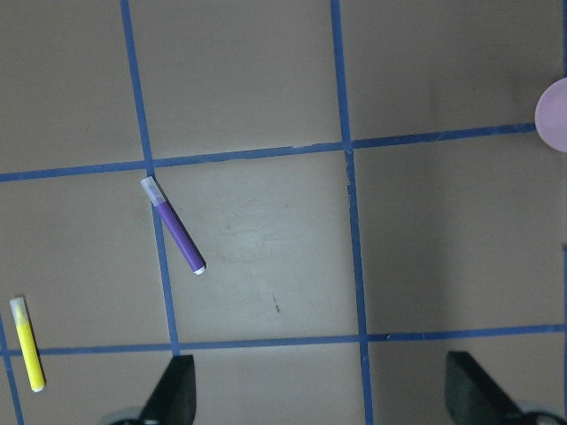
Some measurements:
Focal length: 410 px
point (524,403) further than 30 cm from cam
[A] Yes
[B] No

A

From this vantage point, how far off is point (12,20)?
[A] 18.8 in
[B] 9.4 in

A

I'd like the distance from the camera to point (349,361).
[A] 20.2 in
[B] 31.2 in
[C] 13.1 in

A

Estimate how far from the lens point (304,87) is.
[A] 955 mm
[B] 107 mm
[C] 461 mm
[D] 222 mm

C

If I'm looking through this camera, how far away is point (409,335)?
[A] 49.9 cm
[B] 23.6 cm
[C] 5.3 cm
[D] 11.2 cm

A

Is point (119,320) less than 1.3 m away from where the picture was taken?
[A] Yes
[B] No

A

